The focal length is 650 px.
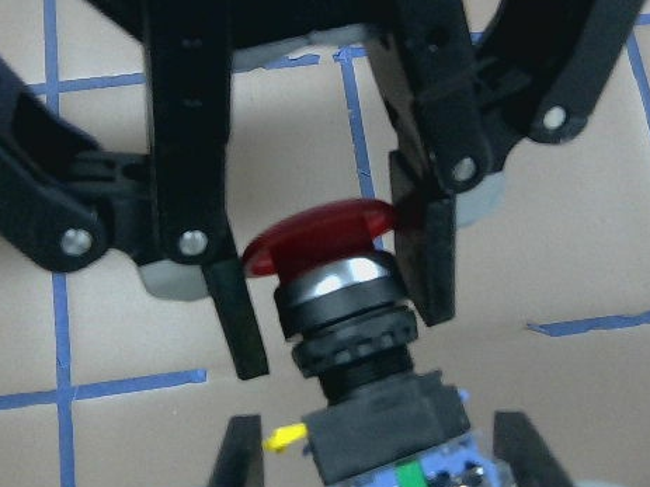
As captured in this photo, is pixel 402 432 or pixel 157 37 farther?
pixel 402 432

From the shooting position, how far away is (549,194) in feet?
1.66

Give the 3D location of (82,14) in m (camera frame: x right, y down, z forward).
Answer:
(-0.202, -0.190, 0.532)

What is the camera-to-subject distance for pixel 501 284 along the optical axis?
1.608 feet

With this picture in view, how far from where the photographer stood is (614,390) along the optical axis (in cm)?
47.5

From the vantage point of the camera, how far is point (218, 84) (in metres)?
0.11

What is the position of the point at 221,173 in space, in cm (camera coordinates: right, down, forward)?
(-2.0, -1.4, 12.5)

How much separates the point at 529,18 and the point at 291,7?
52 mm

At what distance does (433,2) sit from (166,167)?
56 millimetres

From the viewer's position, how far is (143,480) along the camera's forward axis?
462 millimetres

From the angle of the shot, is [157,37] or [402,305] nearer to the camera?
[157,37]

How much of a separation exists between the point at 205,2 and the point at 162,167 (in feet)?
0.11

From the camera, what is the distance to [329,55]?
1.728 ft

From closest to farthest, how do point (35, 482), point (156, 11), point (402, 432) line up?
point (156, 11) < point (402, 432) < point (35, 482)

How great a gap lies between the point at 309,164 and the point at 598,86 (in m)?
0.39

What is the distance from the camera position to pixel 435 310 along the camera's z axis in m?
0.16

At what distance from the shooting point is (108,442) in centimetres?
46.6

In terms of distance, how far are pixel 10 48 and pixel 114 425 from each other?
0.31 m

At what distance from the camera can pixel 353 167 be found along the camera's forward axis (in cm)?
50.8

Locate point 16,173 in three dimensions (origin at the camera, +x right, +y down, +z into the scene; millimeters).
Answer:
(-55, -12, 115)

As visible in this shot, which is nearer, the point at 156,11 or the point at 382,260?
the point at 156,11

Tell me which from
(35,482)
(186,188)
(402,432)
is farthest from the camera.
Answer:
(35,482)

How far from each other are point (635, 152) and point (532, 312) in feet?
0.52
